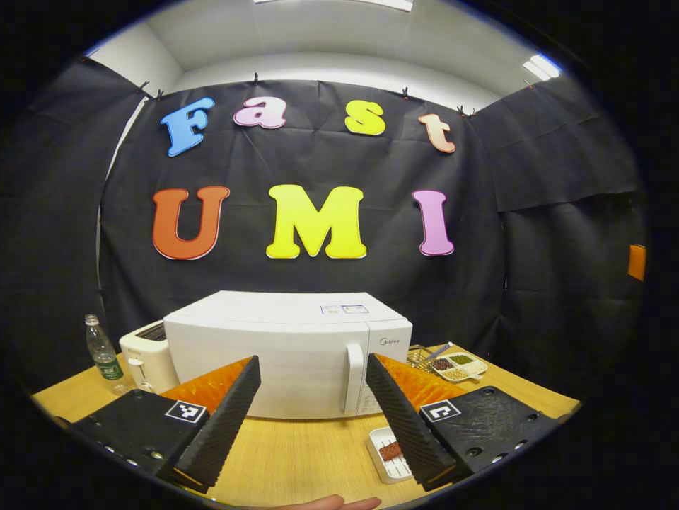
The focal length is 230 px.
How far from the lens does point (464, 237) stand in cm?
82.0

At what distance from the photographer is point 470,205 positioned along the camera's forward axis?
84.4 cm

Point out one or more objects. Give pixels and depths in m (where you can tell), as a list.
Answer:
- small white rectangular dish (382, 456)
- microwave oven (292, 353): 0.278 m
- white vertical handle (354, 376): 0.284 m

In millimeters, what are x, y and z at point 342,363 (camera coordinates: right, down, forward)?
(8, 177, 294)

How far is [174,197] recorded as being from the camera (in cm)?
61.5

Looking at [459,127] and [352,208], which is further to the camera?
[459,127]

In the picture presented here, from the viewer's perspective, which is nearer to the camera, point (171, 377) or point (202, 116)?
point (171, 377)

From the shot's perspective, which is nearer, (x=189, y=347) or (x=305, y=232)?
(x=189, y=347)

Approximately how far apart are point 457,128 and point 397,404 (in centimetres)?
135.0

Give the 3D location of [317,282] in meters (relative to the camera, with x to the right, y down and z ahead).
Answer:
(-0.073, 0.103, 0.743)

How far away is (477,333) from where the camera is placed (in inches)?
31.58

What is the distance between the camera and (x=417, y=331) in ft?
2.514

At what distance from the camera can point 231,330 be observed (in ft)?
0.866

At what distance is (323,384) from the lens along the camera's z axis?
0.288m

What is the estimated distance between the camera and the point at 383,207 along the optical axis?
2.596 feet

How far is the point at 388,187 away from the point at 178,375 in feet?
2.873

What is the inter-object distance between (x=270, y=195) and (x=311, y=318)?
0.555 m

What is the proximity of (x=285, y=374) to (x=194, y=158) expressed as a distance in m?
0.848
